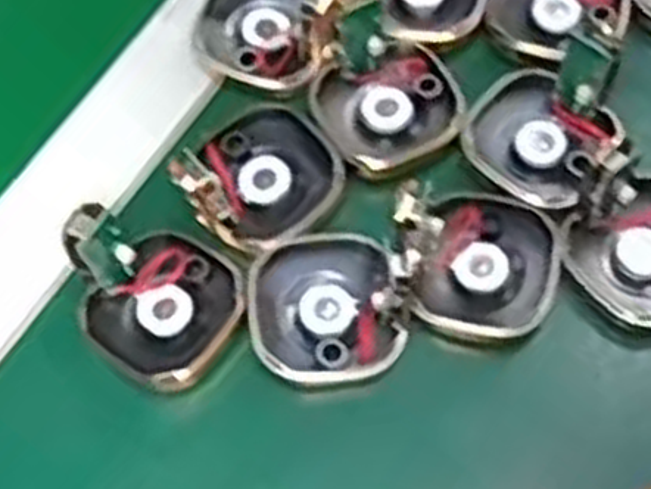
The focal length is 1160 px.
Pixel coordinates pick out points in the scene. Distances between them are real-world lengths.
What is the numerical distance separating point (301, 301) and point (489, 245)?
0.072m

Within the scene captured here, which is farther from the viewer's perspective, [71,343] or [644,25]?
[644,25]

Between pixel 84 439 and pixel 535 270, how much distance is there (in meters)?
0.172

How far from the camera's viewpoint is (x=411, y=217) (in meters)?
0.393

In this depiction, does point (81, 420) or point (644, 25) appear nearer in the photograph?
point (81, 420)

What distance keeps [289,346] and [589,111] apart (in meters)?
0.146

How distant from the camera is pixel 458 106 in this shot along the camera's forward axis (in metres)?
0.444

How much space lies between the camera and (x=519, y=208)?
42.6 cm

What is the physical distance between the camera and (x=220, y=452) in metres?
0.407

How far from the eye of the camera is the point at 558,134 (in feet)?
1.444

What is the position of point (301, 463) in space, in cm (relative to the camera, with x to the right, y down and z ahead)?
(-0.9, 7.7, 40.9)

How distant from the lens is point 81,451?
40.9 cm

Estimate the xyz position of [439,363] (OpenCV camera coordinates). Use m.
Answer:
(0.042, 0.044, 0.427)

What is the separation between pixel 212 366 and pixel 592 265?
14.2 centimetres

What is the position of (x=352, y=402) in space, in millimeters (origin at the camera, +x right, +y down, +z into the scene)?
(10, 57, 417)

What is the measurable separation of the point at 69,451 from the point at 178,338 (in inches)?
2.16

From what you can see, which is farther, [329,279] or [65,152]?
[65,152]

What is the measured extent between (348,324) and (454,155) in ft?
0.265

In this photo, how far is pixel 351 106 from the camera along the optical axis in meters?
0.452

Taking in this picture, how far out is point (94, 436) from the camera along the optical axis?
0.410 m

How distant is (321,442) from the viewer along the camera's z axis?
413 mm
